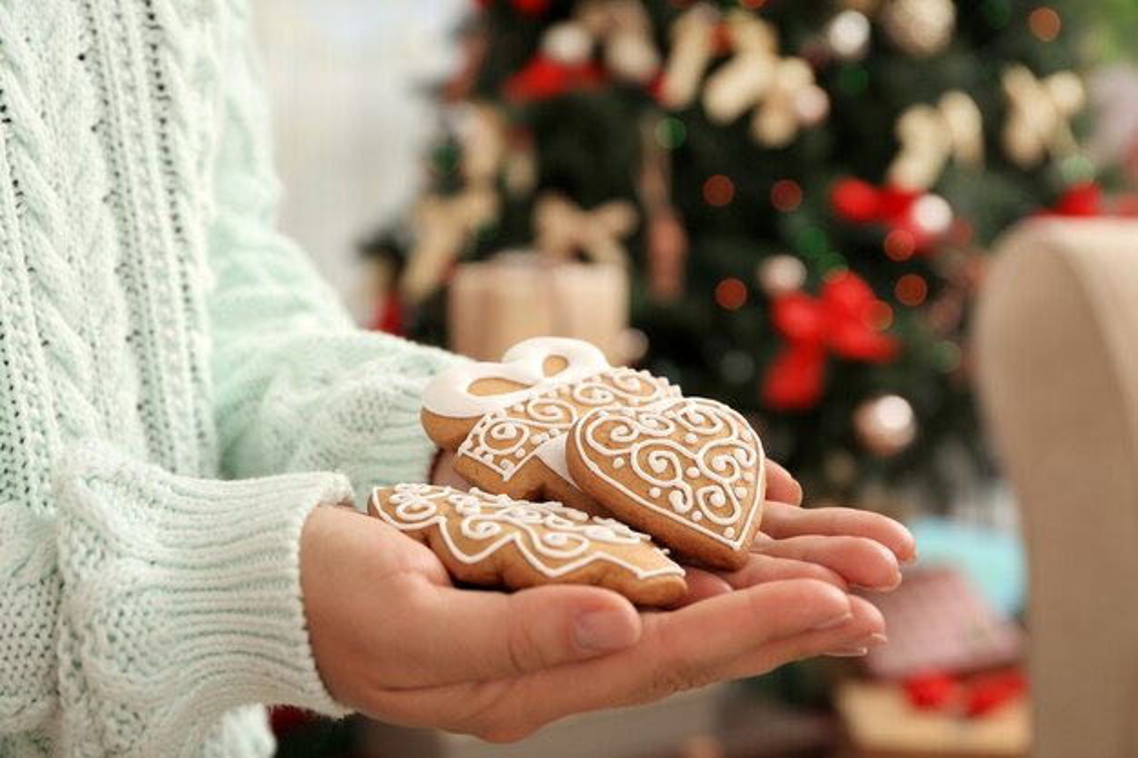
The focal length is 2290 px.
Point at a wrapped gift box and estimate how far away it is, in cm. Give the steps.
Pixel: (537, 304)
Endpoints: (448, 308), (628, 302)
Size in pixels = sqrt((628 - 448)**2 + (308 - 302)**2) = 180 px
Real size ~ 13.5 cm
Depth = focal length * real size / size in pixels = 2290 * 13.5 / 180 = 171.8 cm
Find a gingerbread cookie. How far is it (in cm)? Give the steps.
Pixel: (528, 542)
Endpoints: (368, 502), (684, 582)
Size in pixels = sqrt((684 - 368)**2 + (582 - 502)**2) = 326 px
Real size ~ 9.8 cm
Depth = focal length * real size / size in pixels = 2290 * 9.8 / 326 = 68.8 cm
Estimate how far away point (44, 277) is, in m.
0.788
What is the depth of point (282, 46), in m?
2.338
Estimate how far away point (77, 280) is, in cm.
80.2
